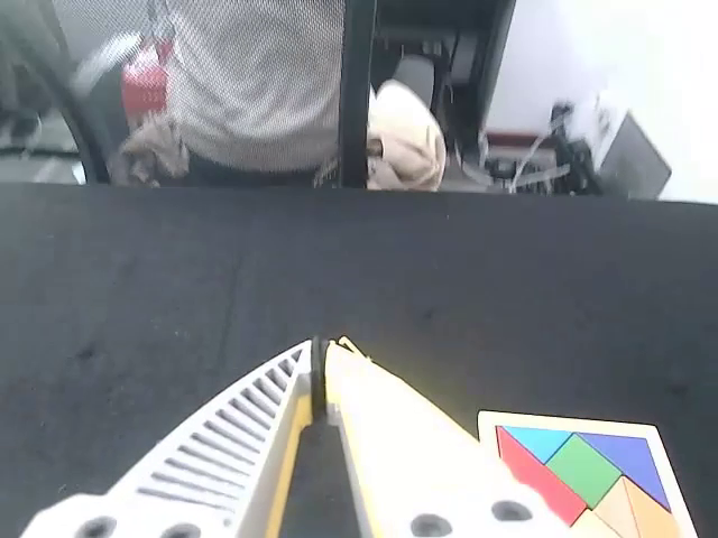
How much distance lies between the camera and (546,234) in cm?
49.6

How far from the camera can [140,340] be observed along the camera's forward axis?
15.81 inches

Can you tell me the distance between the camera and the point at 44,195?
0.517m

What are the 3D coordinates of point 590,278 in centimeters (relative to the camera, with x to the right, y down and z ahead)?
(21.8, 1.4, 45.8)

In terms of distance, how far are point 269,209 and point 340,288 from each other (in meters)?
0.125

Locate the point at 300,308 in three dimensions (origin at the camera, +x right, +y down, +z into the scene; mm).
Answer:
(-39, 39, 427)

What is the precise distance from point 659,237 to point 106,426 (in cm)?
50.9

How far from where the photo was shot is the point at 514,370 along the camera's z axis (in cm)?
39.1

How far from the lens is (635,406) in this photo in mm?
369

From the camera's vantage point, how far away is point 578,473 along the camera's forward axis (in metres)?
0.332

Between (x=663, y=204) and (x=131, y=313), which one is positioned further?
(x=663, y=204)

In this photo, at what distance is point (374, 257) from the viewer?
0.469 meters

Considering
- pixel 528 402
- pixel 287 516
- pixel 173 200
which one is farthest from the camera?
pixel 173 200

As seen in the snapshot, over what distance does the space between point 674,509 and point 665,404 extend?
0.079 m

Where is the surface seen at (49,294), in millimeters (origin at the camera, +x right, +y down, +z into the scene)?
(-249, 26, 430)

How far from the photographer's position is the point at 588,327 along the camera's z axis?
41.9 cm

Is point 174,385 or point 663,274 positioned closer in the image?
point 174,385

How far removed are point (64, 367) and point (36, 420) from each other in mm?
43

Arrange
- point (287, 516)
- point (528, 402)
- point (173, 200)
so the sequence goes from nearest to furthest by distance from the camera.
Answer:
point (287, 516) < point (528, 402) < point (173, 200)

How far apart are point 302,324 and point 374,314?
0.060m

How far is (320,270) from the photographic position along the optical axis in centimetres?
45.5

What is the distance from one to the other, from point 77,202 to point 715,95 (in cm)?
102.6
